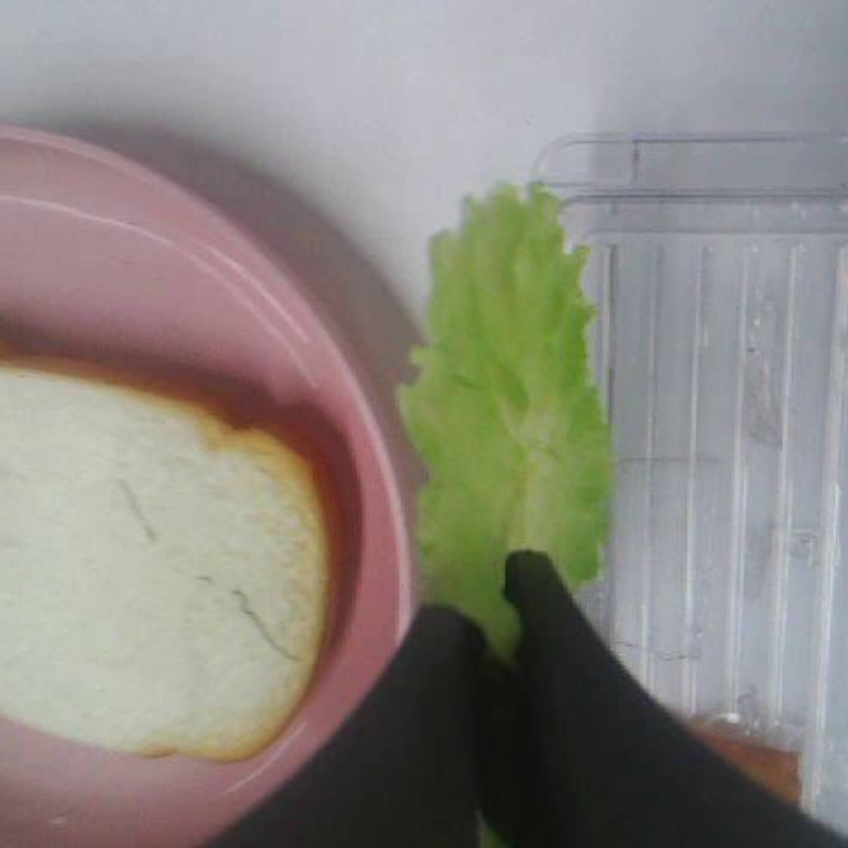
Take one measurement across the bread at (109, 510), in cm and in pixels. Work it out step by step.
Real size ≈ 10.1 cm
Edge pixels: (58, 733), (140, 378)
Size in the image = √((140 − 58)² + (733 − 378)²) = 364 px
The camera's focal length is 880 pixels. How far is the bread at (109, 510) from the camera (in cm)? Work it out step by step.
Depth = focal length × real size / size in the image = 880 × 10.1 / 364 = 24.4 cm
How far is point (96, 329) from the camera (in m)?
0.240
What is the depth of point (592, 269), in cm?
22.9
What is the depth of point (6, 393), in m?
0.225
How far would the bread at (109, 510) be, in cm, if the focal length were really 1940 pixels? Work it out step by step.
Depth = focal length × real size / size in the image = 1940 × 10.1 / 364 = 53.8 cm
